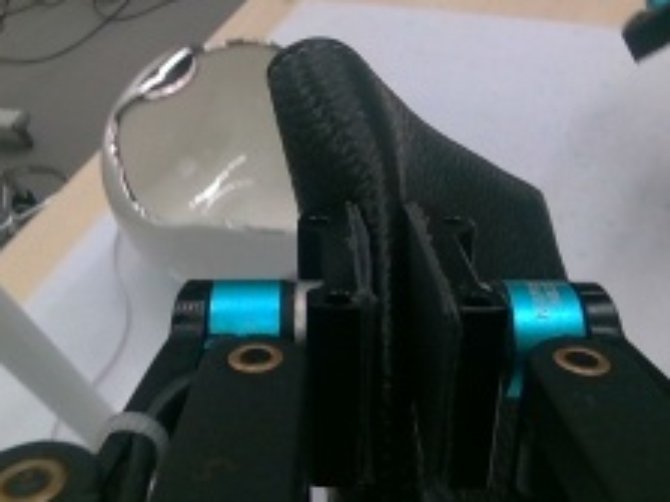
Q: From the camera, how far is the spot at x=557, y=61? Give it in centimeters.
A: 46.0 centimeters or so.
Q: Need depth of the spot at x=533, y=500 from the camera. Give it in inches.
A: Maybe 3.1 inches.
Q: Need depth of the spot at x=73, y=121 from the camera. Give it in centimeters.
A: Close to 169.4 centimeters.
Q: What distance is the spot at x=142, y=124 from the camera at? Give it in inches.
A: Maybe 12.4 inches.
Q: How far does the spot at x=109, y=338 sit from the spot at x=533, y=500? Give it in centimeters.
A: About 32.0 centimeters apart.
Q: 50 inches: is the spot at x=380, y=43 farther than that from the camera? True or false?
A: False
